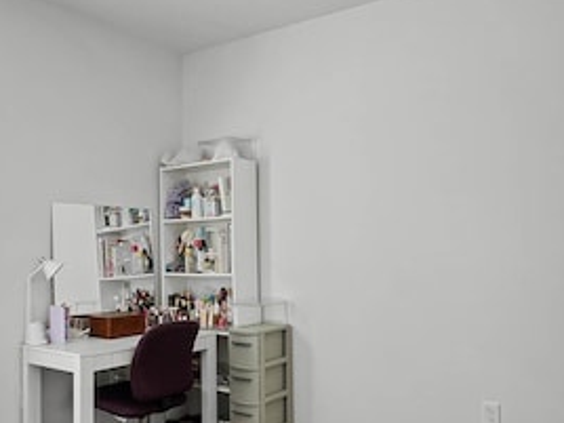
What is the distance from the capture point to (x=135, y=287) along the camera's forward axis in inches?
153

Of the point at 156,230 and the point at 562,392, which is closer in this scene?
the point at 562,392

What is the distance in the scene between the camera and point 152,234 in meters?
4.04

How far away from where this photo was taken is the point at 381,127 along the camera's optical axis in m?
3.48

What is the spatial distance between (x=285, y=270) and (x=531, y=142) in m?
1.52

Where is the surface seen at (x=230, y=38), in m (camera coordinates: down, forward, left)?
(-1.12, 4.04, 0.35)

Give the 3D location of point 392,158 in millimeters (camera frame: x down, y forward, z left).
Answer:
(-280, 3435, -579)

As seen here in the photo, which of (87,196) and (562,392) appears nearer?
(562,392)

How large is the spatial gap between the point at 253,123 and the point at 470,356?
1873 mm

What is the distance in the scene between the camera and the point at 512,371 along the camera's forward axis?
305 centimetres

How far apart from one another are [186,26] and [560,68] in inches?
81.1

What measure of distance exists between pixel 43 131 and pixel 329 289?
1.84 metres

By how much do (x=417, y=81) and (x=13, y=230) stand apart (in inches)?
88.6

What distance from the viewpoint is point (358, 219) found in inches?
139

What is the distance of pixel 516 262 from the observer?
3068 mm

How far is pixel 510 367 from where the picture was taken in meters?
3.06

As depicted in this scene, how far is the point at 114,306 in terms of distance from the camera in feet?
12.2

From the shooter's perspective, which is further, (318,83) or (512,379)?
(318,83)

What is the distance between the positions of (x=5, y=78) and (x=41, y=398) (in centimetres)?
169

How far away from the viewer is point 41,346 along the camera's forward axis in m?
3.03

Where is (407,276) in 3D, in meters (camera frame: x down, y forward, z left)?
(0.35, 3.36, -0.65)
